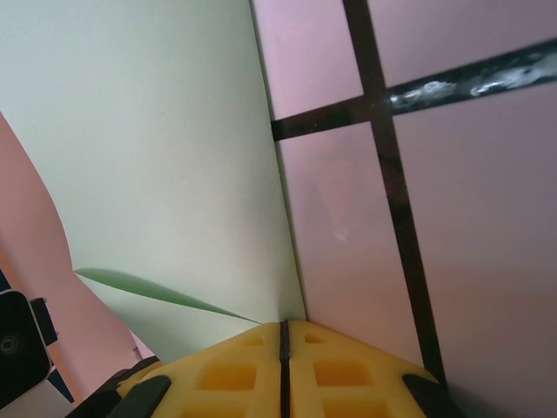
Prompt: Could you check which is nearer to the camera, the point at 138,118 or the point at 41,329?
Response: point at 138,118

Prompt: How far into the scene is the point at 241,83, counting from the camera (millimeters)? Just the number.
Response: 67

Prompt: Which object lies further away from the lens, the point at 429,250 or the point at 89,96?
Response: point at 89,96

Prompt: What distance separates the point at 224,93 from the camera (millimeters)? Just the number.
Response: 71

Prompt: What depth would a depth sensor at the camera report for the point at 245,147 (millimeters)? Just the number.
Response: 74

